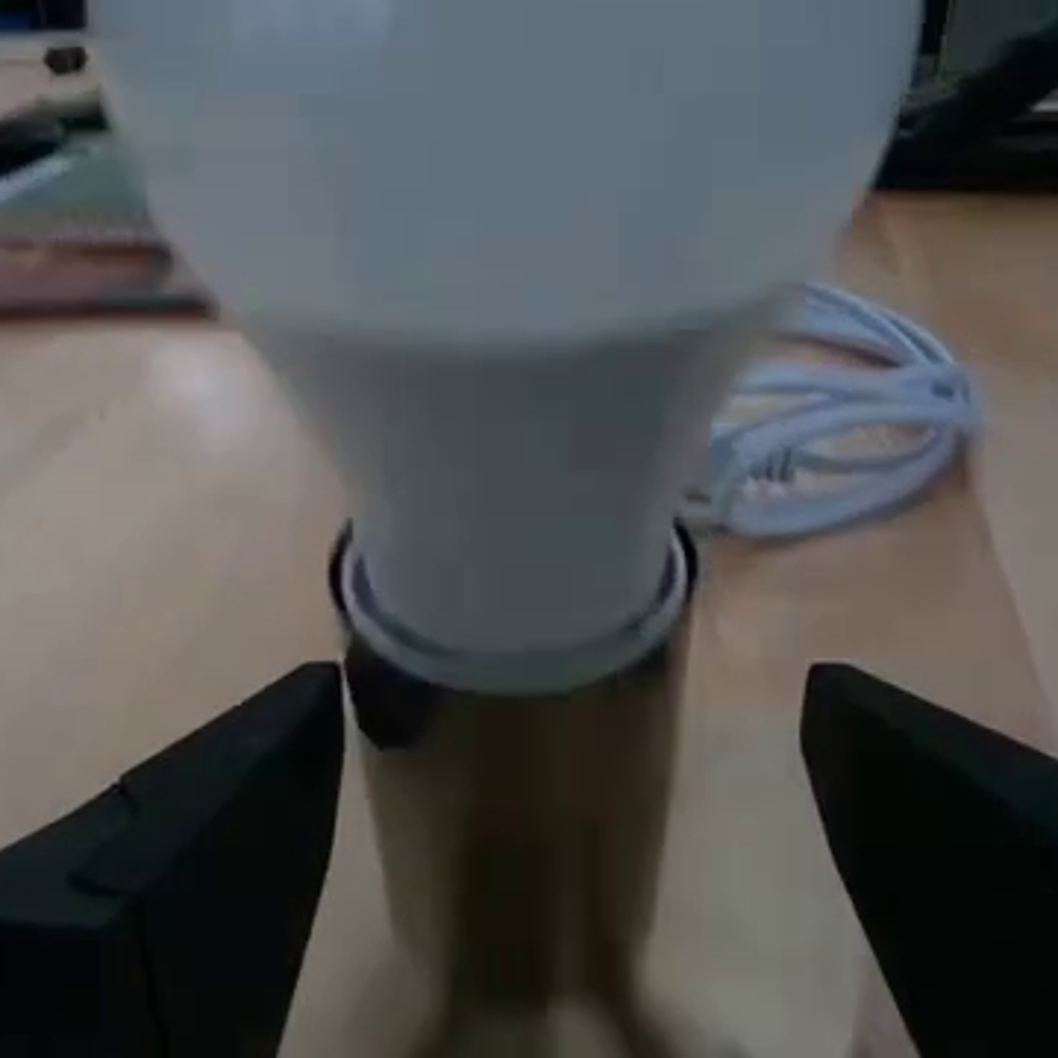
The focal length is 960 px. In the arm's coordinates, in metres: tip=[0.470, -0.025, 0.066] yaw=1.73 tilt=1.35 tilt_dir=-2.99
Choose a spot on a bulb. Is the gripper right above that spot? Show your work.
Bulb: pixel (506, 295)
Going straight down, the gripper lands at: (561, 894)
Offset right in the picture ≈ -0.008 m
Offset up in the picture ≈ -0.022 m (as if seen from straight overhead; perspective puts the point's pixel above the landing spot)
Picture right, in the arm's axes = (cos(yaw), sin(yaw)) = (cos(1.73), sin(1.73)) = (-0.159, 0.987)
Picture up, in the arm's axes = (-sin(yaw), cos(yaw)) = (-0.987, -0.159)
Move = offset right × picture right + offset up × picture up = -0.008 × (-0.159, 0.987) + (-0.022) × (-0.987, -0.159) = (0.023, -0.004) m
New position = tip + move = (0.470, -0.025) + (0.023, -0.004) = (0.493, -0.029) m
Distance to move = √(0.023² + (-0.004)²) = 0.023 m
Lined up (within 0.02 m)? 0.023 ≥ 0.02, so no
